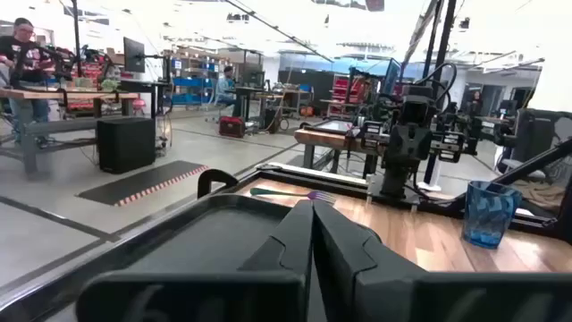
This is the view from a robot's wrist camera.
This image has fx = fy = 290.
Q: Point (50,113) — depth in feet?
A: 10.7 feet
Q: Can you tell how far point (155,169) is from the camera in feet?
A: 11.3 feet
Q: the depth at point (125,93) in feet?
A: 11.5 feet
